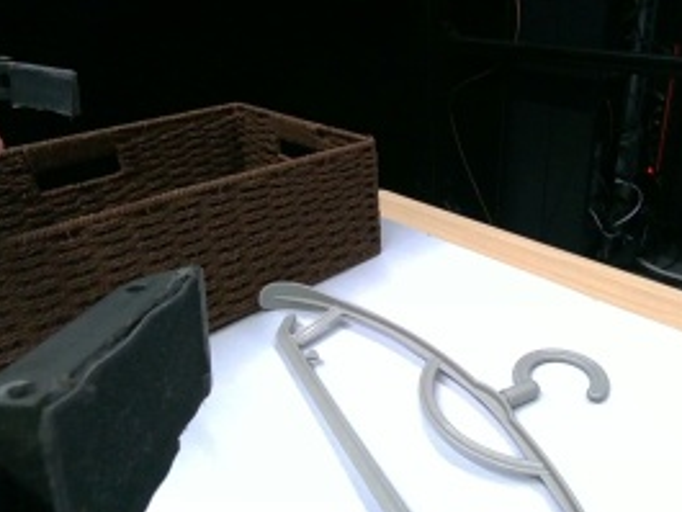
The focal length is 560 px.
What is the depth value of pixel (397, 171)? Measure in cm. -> 159.5 centimetres
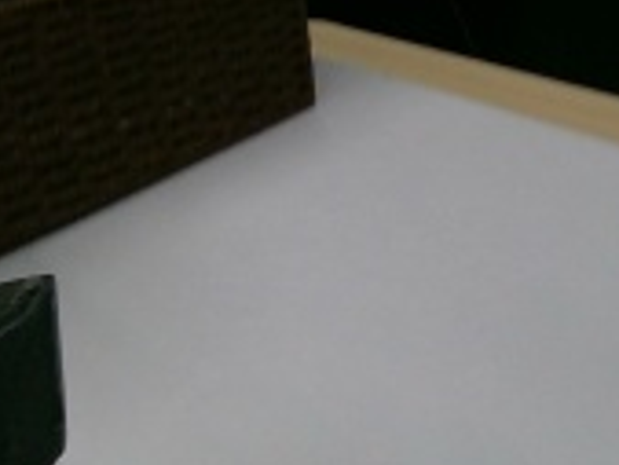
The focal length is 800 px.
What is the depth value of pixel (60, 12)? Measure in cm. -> 40.7 centimetres
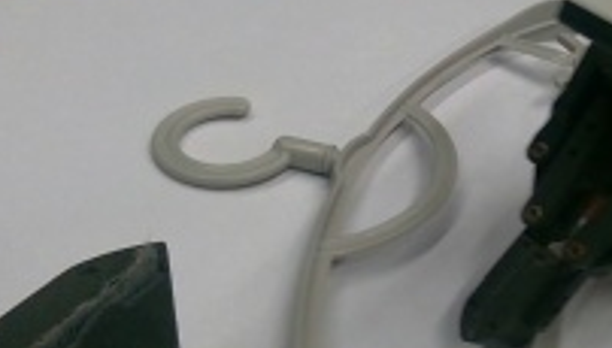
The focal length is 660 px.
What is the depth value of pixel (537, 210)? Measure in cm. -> 20.4 centimetres
